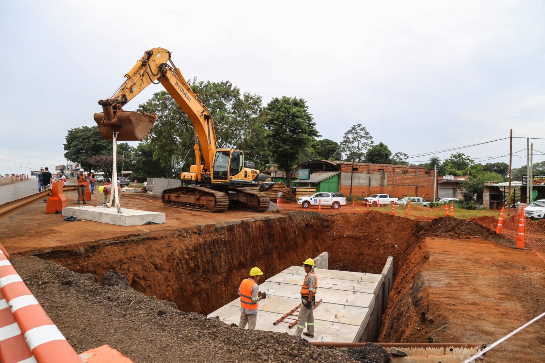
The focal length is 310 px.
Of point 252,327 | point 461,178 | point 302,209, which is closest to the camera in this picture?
point 252,327

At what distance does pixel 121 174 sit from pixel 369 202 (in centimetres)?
4799

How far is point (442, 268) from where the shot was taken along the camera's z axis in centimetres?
797

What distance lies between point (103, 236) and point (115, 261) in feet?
2.98

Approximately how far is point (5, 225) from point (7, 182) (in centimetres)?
2435

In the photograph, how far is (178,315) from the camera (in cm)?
421

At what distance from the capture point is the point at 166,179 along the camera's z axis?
23438 mm

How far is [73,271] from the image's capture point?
523 cm

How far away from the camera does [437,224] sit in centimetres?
1469

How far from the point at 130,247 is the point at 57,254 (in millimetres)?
1487

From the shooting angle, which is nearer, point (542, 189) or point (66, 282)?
point (66, 282)

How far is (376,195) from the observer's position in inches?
1235

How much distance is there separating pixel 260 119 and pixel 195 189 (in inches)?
523

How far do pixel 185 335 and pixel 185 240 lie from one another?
5493 millimetres

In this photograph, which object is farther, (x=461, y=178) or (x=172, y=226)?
(x=461, y=178)

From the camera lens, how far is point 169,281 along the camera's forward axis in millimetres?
7836

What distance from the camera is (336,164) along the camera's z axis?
3491 centimetres

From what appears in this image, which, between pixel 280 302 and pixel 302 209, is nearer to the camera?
pixel 280 302

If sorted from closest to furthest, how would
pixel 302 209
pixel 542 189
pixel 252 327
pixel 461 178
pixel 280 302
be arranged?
pixel 252 327, pixel 280 302, pixel 302 209, pixel 542 189, pixel 461 178

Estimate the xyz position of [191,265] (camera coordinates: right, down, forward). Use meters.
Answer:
(-2.32, 2.39, 8.80)

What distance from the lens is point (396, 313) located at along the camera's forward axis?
7645mm

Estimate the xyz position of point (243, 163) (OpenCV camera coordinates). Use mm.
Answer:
(-1428, -860, 15102)

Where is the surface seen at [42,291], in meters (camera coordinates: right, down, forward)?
(-3.16, 1.51, 4.23)
